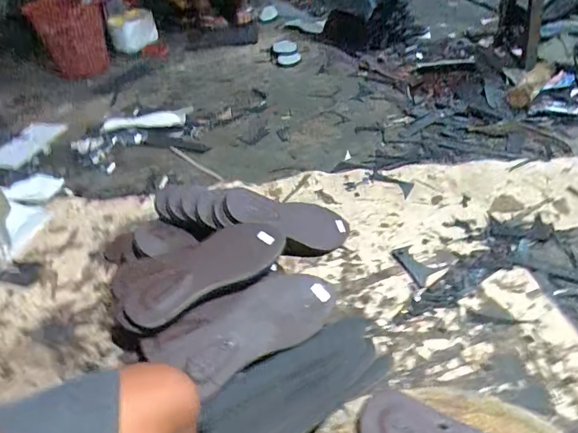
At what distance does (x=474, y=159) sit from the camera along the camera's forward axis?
100.1 centimetres

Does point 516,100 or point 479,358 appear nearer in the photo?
point 479,358

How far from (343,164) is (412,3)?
128.0 centimetres

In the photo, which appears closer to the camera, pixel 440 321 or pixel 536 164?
pixel 440 321

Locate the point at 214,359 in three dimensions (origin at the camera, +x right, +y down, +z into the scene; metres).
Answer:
(-0.096, 0.184, 0.561)

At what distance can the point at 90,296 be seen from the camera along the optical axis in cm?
73.0

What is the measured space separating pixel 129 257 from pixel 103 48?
2.925ft

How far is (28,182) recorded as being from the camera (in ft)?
3.303

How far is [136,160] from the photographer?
1.084m

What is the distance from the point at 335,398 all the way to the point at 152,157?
796 mm

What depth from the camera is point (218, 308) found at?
60.1cm

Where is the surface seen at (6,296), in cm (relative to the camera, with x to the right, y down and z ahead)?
(-48.1, 13.6, 74.3)

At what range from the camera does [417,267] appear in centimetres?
73.8

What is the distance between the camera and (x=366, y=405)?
462 mm

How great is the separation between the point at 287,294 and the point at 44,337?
15.64 inches

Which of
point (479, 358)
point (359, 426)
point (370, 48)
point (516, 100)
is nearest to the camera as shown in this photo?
point (359, 426)

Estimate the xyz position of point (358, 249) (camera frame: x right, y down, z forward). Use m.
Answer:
(0.125, 0.060, 0.784)

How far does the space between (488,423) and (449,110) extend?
3.074 feet

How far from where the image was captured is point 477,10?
2.032 metres

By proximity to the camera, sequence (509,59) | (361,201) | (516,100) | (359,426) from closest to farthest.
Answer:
1. (359,426)
2. (361,201)
3. (516,100)
4. (509,59)

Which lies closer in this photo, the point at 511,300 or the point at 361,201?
the point at 511,300

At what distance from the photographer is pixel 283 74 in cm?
160.6

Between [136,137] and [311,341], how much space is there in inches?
32.83
